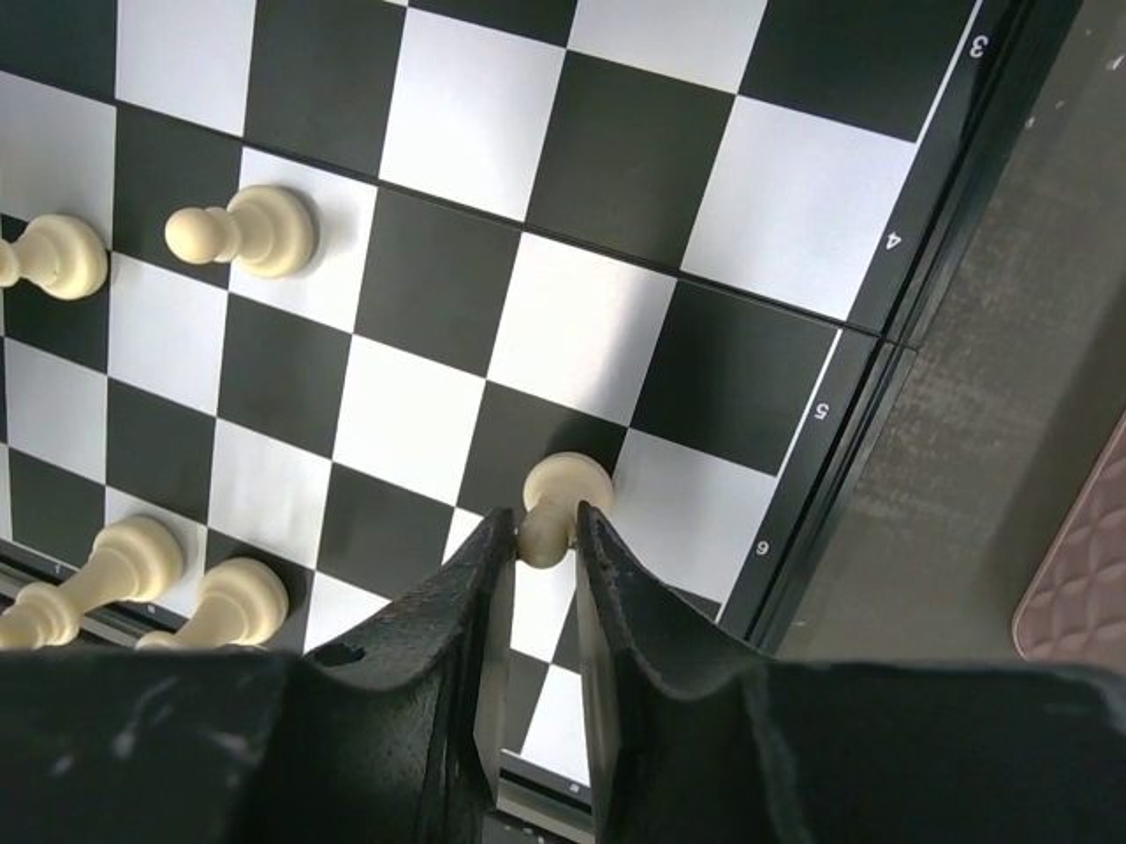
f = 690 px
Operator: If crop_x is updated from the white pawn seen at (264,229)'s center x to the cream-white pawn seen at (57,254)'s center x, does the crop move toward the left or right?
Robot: left
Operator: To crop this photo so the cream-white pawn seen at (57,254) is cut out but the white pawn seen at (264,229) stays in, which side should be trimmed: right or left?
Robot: left
